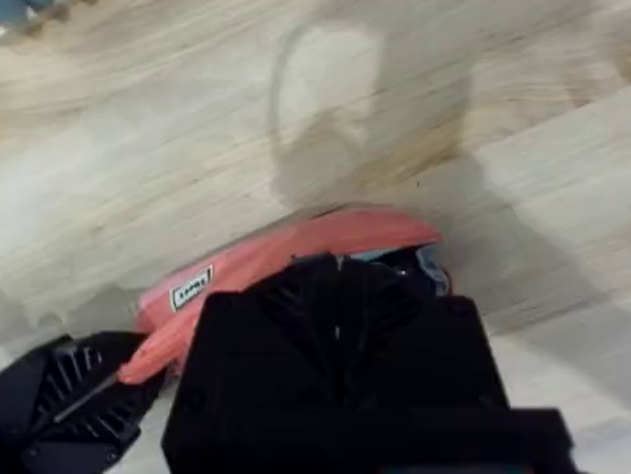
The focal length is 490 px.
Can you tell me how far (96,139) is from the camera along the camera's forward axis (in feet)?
1.185

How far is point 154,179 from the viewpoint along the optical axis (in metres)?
0.363

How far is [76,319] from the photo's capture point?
40.1cm

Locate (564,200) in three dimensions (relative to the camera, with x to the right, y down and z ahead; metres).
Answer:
(0.170, -0.025, 0.325)

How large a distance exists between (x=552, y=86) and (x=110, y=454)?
14.33 inches

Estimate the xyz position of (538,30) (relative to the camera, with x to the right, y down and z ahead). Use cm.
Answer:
(14.1, -13.1, 30.2)

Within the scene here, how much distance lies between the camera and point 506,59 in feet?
1.013

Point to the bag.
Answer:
(263,258)

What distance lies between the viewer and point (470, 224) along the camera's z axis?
0.338 m

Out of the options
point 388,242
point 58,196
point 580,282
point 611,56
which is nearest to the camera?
point 388,242

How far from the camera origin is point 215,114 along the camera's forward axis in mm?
344

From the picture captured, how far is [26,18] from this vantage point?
323mm

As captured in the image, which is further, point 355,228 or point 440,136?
point 440,136

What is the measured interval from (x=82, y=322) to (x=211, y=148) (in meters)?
0.181

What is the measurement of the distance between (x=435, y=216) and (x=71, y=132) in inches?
10.65

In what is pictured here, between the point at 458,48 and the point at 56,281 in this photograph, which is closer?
the point at 458,48

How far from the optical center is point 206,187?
359 mm

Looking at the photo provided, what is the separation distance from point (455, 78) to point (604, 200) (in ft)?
0.430
